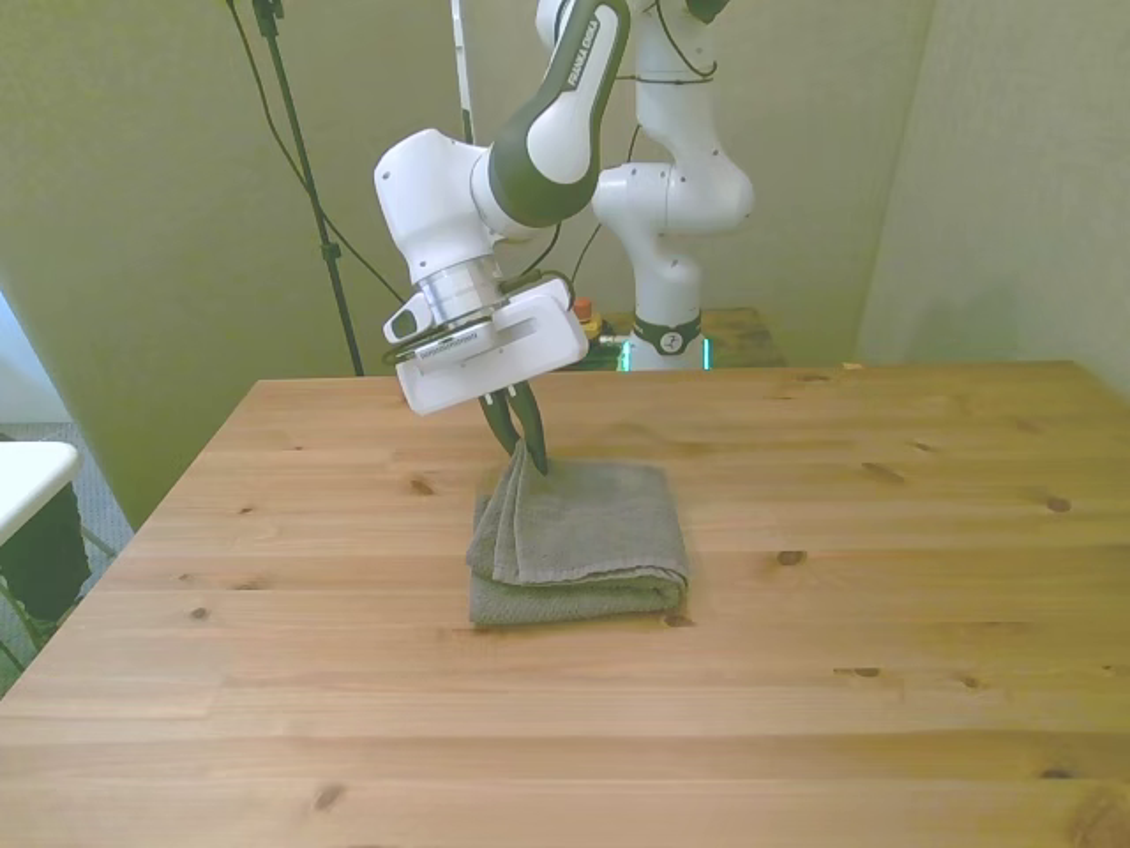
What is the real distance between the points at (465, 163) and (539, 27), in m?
0.185
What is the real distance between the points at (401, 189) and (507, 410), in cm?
23.4
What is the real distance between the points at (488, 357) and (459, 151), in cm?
20.2
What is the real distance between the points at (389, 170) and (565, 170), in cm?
16.7
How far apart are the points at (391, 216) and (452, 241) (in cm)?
6.4
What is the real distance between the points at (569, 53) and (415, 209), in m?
0.197
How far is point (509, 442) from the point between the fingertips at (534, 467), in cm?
3.8
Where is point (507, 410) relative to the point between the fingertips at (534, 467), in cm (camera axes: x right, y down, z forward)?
-2.7, -5.9, -1.0
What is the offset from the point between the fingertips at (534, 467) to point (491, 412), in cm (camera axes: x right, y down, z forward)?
-4.3, -5.7, -1.6
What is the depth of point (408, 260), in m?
0.672
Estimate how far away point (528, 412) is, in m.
0.708
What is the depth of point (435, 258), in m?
0.652
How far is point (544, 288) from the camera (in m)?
0.661
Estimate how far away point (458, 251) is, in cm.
65.3
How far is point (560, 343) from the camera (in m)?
0.664
